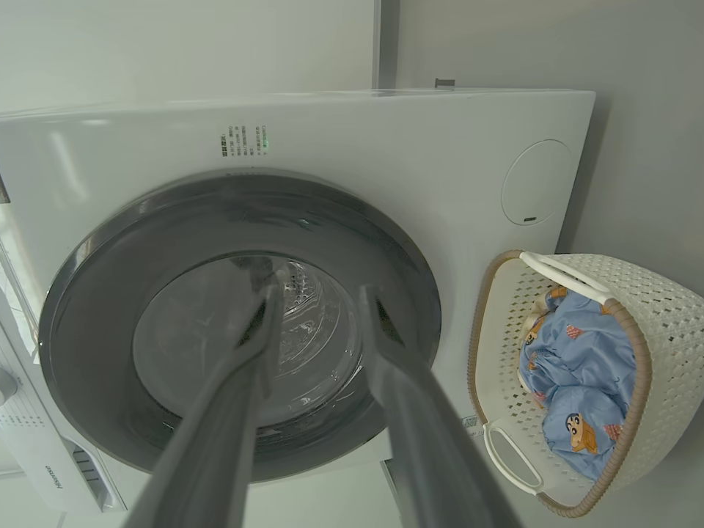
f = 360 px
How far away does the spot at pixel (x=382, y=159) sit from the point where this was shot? 414 mm
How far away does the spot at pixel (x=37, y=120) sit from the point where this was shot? 294 mm
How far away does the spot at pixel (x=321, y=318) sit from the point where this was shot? 527 mm
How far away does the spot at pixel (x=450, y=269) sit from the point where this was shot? 506 mm
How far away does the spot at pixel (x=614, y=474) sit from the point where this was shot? 370 mm
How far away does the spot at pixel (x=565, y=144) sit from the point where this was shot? 488 mm
